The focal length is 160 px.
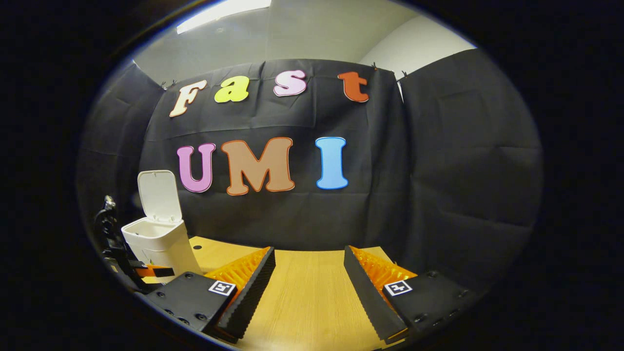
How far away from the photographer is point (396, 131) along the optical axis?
2.343 ft

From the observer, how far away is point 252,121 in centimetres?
71.6

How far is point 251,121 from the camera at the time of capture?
716 mm

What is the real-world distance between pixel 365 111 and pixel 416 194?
1.860 feet

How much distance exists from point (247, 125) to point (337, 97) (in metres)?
0.490

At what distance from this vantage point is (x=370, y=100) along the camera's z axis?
0.701m

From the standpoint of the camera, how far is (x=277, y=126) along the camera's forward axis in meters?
0.716

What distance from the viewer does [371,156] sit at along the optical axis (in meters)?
0.718

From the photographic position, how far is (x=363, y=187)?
734 mm

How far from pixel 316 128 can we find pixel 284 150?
19.2 cm

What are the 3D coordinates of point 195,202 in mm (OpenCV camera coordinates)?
(-635, 76, 763)

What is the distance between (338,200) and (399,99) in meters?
0.789

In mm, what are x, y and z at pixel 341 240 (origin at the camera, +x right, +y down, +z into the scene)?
(179, 283, 768)

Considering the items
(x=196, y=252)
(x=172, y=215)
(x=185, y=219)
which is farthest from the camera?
(x=185, y=219)

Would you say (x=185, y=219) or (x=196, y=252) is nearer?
(x=196, y=252)

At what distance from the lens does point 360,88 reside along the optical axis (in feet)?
2.313

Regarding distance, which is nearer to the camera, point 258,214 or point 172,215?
point 172,215
